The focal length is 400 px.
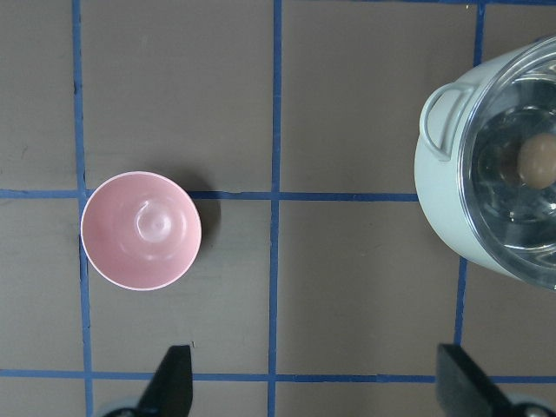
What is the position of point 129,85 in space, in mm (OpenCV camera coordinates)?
(-184, -148, 485)

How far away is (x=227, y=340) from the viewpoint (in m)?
0.520

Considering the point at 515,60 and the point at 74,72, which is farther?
the point at 74,72

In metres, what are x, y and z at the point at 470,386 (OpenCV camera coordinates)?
(0.056, 0.053, 0.118)

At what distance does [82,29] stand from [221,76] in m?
0.175

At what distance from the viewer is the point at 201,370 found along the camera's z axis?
0.524m

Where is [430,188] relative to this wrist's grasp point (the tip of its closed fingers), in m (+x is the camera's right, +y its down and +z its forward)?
(0.149, -0.080, 0.274)

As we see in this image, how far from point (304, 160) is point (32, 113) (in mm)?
337

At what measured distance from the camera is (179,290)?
512 millimetres

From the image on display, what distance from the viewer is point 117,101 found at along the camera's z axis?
19.18 inches

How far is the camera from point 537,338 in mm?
519

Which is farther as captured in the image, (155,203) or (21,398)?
(21,398)

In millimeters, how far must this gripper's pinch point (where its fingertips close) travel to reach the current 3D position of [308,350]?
383

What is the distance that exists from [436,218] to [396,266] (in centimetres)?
9.1

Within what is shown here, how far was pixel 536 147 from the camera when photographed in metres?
0.430

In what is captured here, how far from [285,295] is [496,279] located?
0.884ft

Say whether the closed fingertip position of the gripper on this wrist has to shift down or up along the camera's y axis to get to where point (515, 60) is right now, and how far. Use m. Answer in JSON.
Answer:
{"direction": "up", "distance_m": 0.191}

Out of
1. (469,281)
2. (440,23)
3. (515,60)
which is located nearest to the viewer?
(515,60)

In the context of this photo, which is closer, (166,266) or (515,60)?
(515,60)

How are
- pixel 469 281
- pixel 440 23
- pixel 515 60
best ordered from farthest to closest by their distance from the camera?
pixel 469 281, pixel 440 23, pixel 515 60

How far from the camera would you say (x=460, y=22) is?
1.566ft

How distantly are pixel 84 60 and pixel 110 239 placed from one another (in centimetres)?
21.7

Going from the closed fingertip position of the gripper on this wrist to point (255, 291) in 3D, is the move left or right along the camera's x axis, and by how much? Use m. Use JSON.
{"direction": "left", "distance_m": 0.045}

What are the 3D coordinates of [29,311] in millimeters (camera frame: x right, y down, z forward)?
(-325, 134, 515)

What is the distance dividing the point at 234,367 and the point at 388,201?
0.959 feet

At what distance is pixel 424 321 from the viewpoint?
20.35 inches

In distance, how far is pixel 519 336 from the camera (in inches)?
20.44
